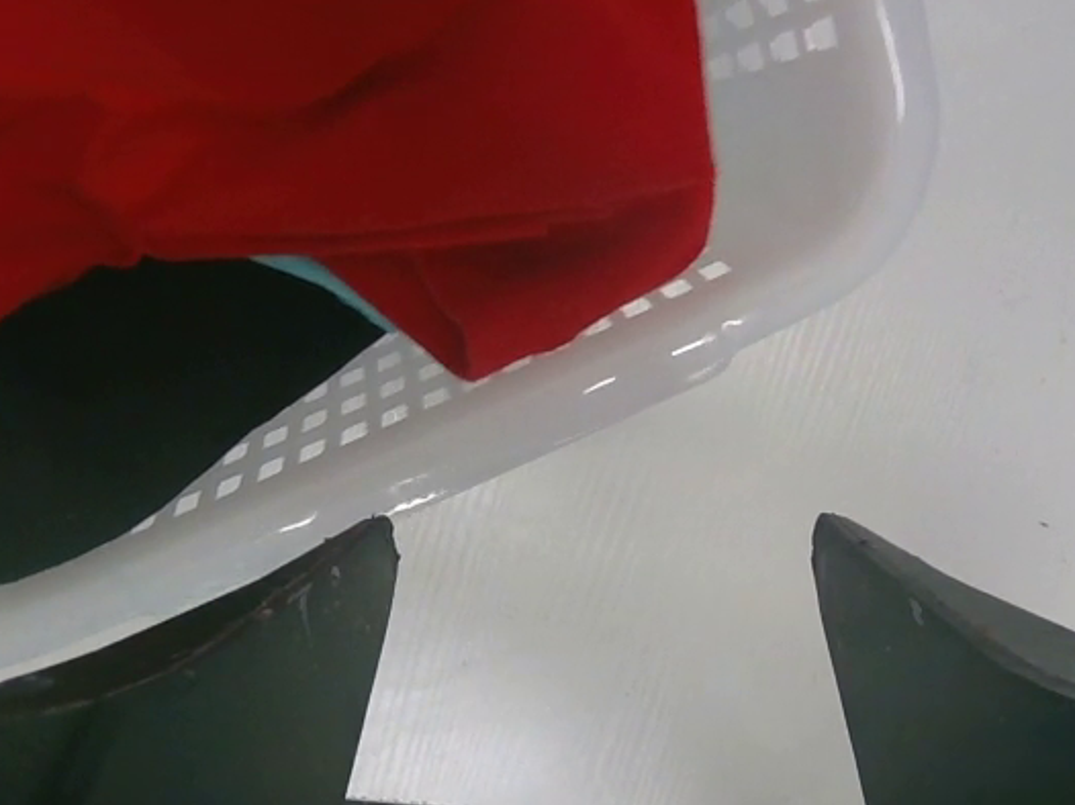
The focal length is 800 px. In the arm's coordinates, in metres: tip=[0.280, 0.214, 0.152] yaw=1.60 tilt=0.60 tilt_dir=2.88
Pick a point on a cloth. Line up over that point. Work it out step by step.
Cloth: at (105, 397)
Spot straight below the gripper: (530, 371)
Error right in the picture: about -0.096 m
Error up in the picture: about 0.022 m (as if seen from straight overhead; perspective puts the point's pixel below the landing spot)
Picture right, in the arm's axes = (cos(yaw), sin(yaw)) = (cos(1.60), sin(1.60)) = (-0.029, 1.000)
Picture up, in the arm's axes = (-sin(yaw), cos(yaw)) = (-1.000, -0.029)
Move = error right * picture right + error up * picture up = -0.096 * (-0.029, 1.000) + 0.022 * (-1.000, -0.029) = (-0.019, -0.097) m
Target = tip + move = (0.280, 0.214) + (-0.019, -0.097) = (0.261, 0.117) m
Length of the move = sqrt((-0.019)^2 + (-0.097)^2) = 0.099 m
Already lined up (within 0.02 m)? 0.099 >= 0.02, so no
